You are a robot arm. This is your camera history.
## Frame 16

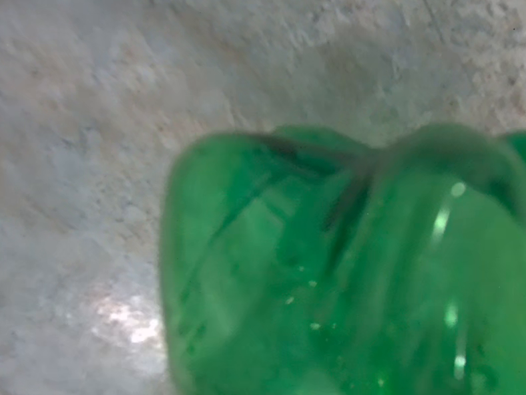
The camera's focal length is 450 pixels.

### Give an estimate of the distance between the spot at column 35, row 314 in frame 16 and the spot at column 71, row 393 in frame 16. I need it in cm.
About 1.8 centimeters, straight-line.

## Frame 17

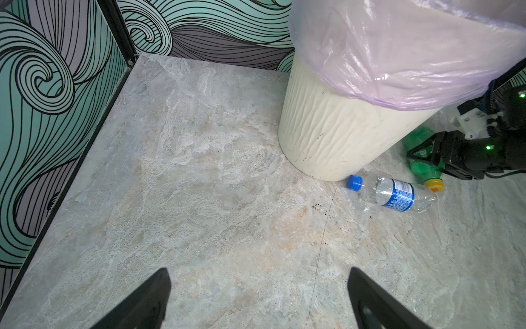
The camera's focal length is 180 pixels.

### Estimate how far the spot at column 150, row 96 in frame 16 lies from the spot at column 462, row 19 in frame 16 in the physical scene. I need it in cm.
Roughly 6.6 centimeters in a straight line.

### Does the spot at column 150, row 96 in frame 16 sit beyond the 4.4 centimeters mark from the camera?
yep

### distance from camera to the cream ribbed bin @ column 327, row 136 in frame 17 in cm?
Estimated at 29.9 centimeters.

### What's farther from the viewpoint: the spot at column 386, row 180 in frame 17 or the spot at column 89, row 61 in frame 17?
I'd go with the spot at column 89, row 61 in frame 17.

